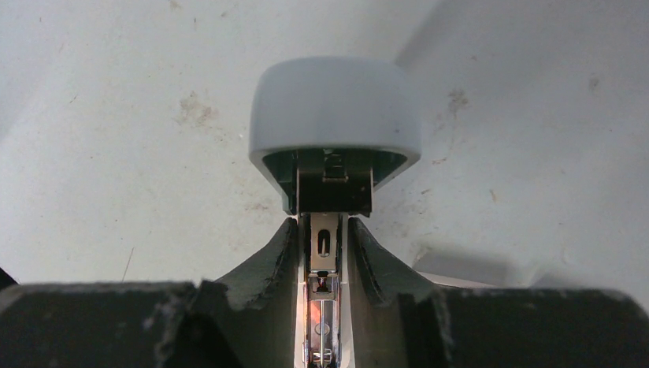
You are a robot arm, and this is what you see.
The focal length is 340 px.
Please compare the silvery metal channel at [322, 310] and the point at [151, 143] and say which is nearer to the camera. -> Should be the silvery metal channel at [322, 310].
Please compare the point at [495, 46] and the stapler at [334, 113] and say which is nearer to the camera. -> Should be the stapler at [334, 113].
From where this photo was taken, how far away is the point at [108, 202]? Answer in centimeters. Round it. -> That's 21cm.
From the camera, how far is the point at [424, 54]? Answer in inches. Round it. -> It's roughly 7in from the lens.
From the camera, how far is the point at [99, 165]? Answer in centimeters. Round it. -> Looks like 21cm.
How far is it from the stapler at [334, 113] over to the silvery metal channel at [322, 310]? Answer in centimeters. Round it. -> 9cm or so.
